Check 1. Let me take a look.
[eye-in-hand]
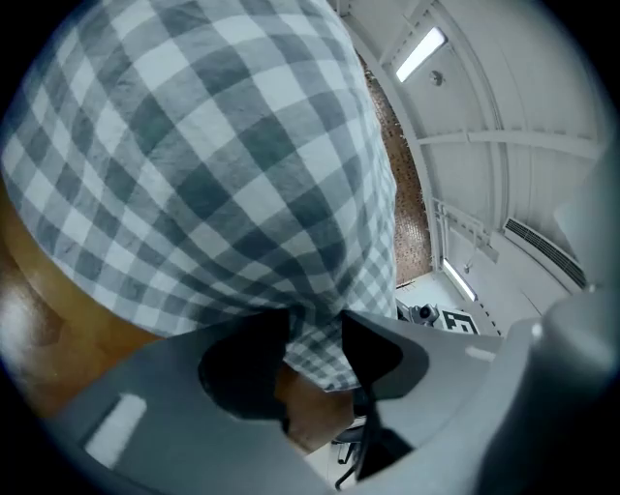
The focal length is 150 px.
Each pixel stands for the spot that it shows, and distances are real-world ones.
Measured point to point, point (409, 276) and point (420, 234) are 1.6 metres apart.
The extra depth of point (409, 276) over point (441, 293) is 0.9 metres.
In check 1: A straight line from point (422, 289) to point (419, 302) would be 0.5 metres long.
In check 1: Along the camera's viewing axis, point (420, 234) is 3.6 metres out.
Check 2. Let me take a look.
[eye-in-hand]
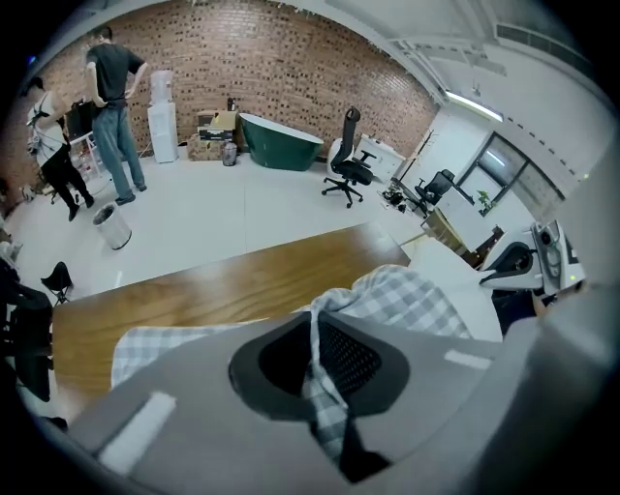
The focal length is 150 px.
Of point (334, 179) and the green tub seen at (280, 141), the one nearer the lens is the green tub seen at (280, 141).
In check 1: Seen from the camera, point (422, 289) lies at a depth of 3.9 metres.
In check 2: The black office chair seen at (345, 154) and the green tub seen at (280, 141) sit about 0.9 metres from each other.
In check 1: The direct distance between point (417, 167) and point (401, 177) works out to 0.4 metres.
